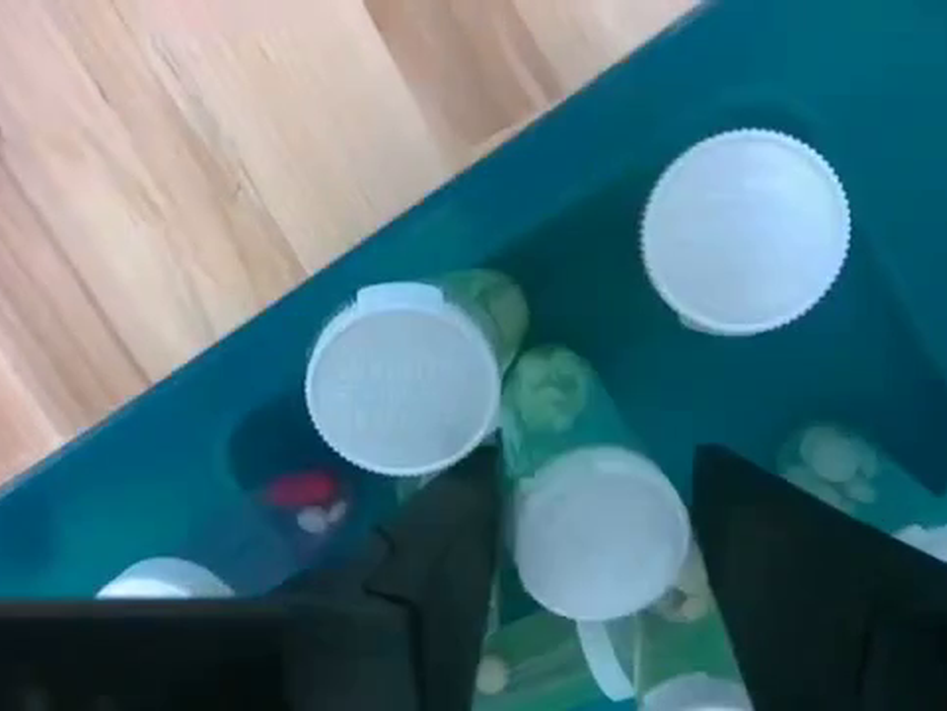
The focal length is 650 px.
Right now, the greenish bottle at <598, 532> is 1.7 centimetres from the gripper tips.
